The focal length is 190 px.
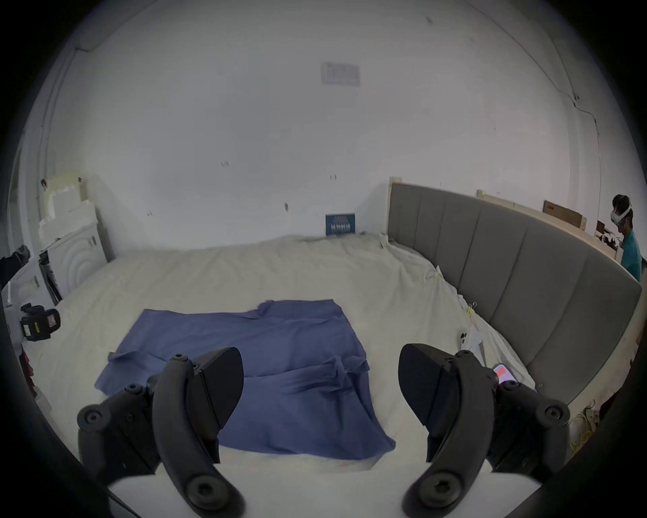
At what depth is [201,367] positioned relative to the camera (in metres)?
0.064

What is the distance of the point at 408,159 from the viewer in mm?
999

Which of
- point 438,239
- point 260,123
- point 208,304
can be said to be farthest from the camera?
point 260,123

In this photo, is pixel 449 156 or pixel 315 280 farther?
pixel 449 156

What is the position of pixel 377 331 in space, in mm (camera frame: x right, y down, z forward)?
(125, 167, 418)

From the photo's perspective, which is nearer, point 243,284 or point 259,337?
point 259,337

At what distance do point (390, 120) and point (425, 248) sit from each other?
2.615 feet

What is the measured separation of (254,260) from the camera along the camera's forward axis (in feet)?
2.621

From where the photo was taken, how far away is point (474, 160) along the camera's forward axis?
1.014 meters

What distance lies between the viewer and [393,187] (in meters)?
0.933

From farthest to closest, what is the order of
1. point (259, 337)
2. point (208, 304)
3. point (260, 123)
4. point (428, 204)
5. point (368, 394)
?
point (260, 123), point (428, 204), point (208, 304), point (259, 337), point (368, 394)

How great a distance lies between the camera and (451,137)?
0.940m

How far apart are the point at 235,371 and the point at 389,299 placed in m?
0.484

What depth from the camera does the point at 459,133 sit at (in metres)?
0.925

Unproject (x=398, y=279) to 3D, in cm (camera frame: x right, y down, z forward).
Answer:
(24.4, 6.5, 59.1)

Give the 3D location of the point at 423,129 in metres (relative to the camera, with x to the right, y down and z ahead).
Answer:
(0.624, -0.816, 0.916)

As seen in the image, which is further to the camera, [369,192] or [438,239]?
[369,192]

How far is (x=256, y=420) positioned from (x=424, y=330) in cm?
40.1

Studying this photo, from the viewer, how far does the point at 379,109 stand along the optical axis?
855 mm

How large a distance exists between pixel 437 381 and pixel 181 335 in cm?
55.6

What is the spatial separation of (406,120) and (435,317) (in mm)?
1114

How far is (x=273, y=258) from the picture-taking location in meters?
0.815

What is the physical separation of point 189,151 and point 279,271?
928 millimetres
